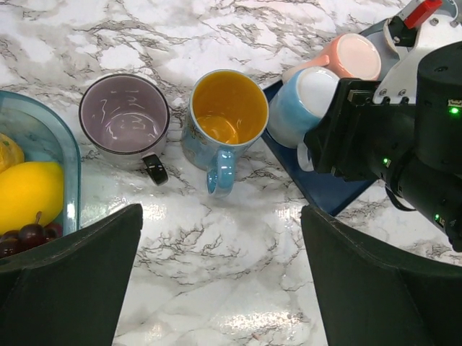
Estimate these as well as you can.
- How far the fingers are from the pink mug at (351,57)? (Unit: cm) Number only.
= 33.4
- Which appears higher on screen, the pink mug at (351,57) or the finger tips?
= the pink mug at (351,57)
